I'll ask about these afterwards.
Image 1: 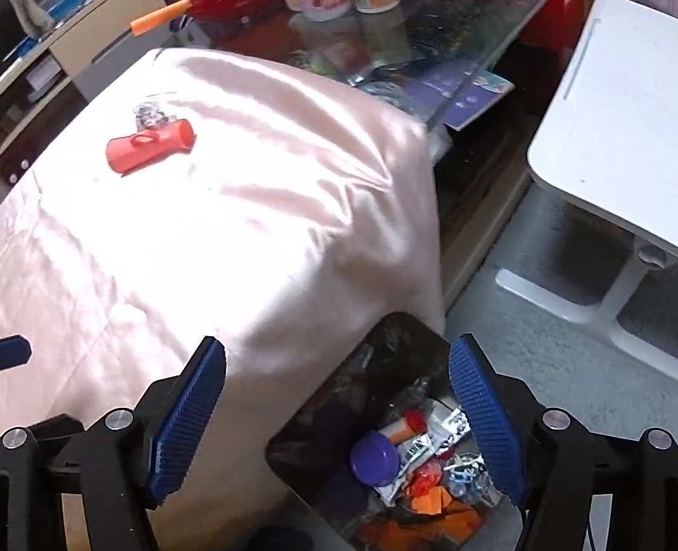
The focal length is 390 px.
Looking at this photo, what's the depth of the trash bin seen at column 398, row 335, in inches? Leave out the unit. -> 15.0
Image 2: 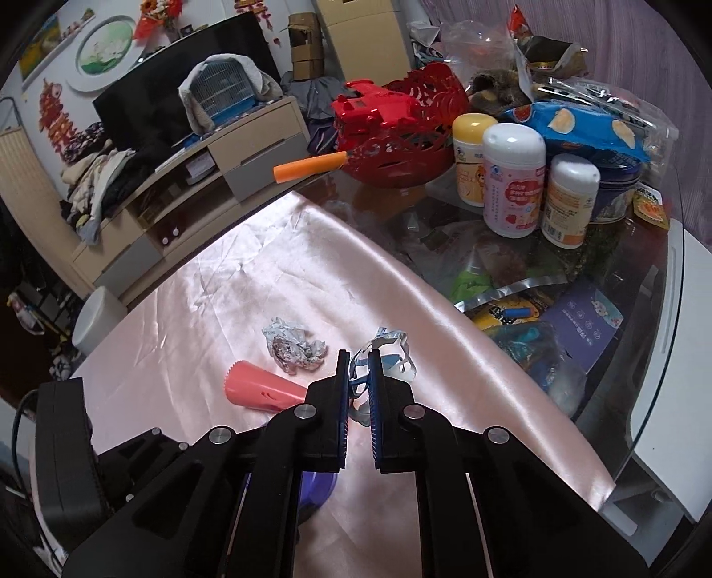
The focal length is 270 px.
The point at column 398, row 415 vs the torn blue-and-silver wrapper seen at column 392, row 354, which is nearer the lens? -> point at column 398, row 415
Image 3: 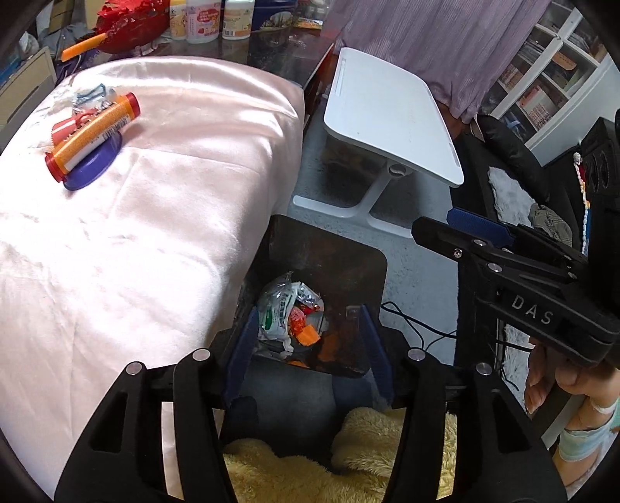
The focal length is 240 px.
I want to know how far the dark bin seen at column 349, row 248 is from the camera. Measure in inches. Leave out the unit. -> 13.8
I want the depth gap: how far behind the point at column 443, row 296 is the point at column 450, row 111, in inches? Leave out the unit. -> 24.0
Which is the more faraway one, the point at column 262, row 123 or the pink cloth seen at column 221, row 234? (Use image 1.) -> point at column 262, row 123
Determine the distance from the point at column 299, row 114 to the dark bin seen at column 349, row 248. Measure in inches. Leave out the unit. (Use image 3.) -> 8.0
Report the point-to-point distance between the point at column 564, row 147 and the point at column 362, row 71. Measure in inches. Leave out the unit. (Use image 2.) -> 63.6
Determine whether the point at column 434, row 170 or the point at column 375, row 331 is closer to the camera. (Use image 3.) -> point at column 375, row 331
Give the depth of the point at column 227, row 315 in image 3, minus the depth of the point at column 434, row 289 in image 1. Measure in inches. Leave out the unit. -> -7.9
